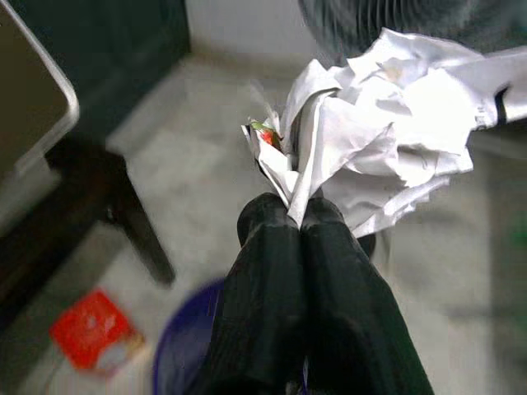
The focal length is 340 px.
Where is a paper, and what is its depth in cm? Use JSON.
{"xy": [374, 131], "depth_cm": 9.8}
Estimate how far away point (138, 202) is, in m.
0.573
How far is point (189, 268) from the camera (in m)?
0.834
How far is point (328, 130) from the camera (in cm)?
9.8
